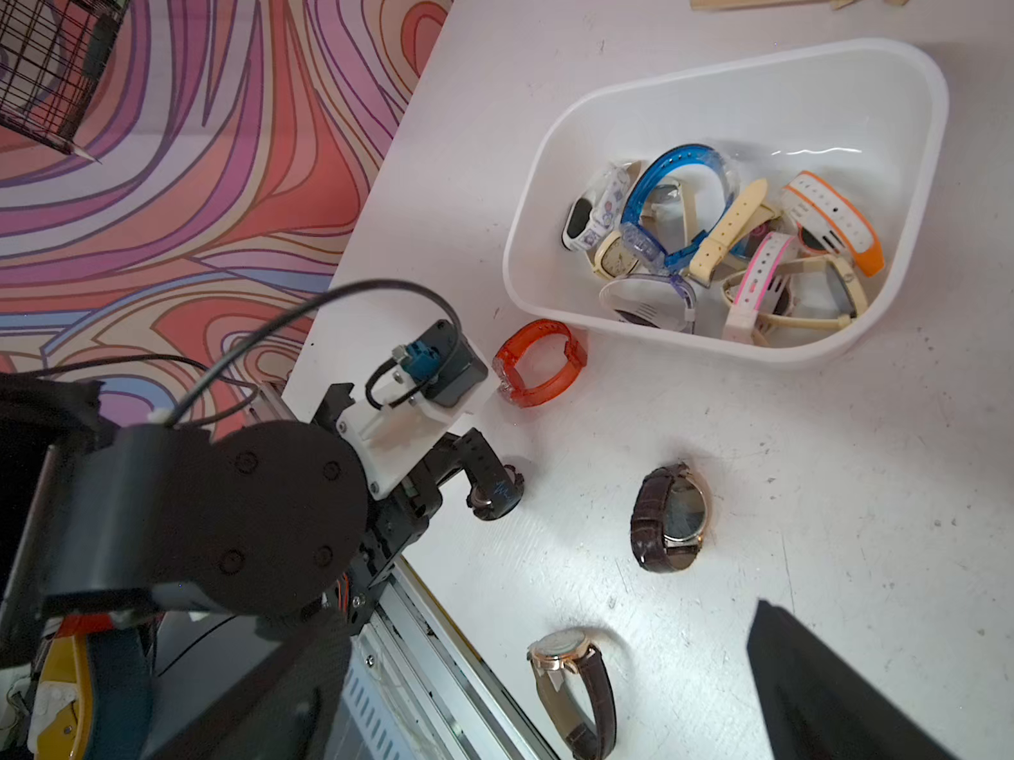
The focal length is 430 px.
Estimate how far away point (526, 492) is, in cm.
35.4
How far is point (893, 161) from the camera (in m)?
0.254
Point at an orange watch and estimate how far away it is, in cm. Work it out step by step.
Location: (525, 397)
Edges: (515, 333), (560, 394)
Size in the image = sqrt((560 - 515)^2 + (394 - 333)^2) = 76 px
True size: about 6.6 cm
Distance = focal length * true size / size in the image = 430 * 6.6 / 76 = 37.3 cm
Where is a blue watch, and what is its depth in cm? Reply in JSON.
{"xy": [641, 242], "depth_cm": 30.2}
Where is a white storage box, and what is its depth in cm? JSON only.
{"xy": [839, 110], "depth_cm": 25.8}
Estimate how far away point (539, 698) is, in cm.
30.9
